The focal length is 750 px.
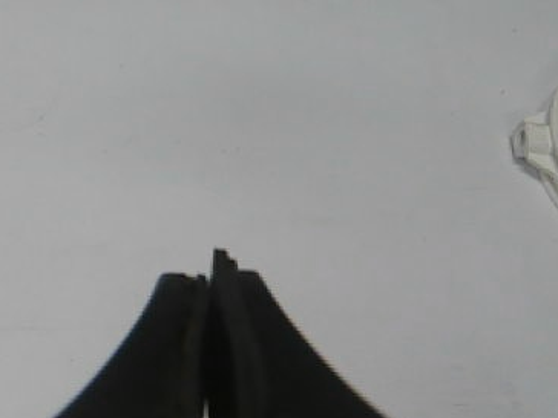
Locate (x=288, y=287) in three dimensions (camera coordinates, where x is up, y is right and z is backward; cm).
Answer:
(-3.4, 0.4, -33.6)

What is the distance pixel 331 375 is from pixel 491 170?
0.314 meters

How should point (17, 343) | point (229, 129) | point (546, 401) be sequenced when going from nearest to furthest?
point (17, 343) < point (546, 401) < point (229, 129)

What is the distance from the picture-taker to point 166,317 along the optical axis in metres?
0.107

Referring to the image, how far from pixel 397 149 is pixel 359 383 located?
12.0 cm

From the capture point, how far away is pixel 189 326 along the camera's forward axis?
104 mm

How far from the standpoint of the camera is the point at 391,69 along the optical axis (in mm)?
405

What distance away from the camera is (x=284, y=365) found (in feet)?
0.301

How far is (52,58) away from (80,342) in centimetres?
14.6

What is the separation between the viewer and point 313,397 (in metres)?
0.084

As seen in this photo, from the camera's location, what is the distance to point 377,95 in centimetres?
39.5

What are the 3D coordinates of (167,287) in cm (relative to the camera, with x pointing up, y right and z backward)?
(-1.2, -1.8, -11.9)

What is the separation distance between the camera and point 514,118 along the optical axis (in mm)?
405

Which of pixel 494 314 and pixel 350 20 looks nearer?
pixel 494 314

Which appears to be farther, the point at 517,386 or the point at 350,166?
the point at 350,166

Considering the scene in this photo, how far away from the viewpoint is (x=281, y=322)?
10.6 centimetres

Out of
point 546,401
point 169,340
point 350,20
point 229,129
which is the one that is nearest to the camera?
point 169,340

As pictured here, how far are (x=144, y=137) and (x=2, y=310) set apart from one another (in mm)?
104

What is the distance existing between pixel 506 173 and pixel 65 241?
0.715 feet

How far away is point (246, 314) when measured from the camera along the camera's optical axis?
0.106m

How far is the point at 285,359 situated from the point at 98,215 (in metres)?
0.254

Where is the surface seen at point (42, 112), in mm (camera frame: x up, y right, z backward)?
(46, -113, -350)

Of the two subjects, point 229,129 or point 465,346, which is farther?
point 229,129
